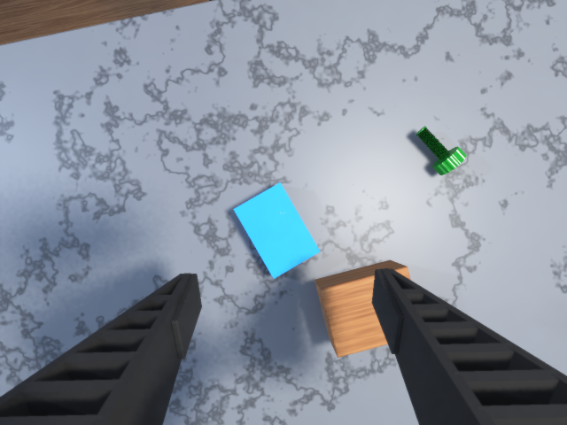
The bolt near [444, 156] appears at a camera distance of 0.21 meters.
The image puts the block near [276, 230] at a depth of 0.20 meters.
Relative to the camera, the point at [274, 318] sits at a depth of 0.22 meters.
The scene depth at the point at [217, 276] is 0.22 meters.
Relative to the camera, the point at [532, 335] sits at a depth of 0.22 meters.
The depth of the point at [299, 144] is 0.22 meters.
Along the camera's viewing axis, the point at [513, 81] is 0.22 meters out.
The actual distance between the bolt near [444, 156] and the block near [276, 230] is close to 0.12 meters.
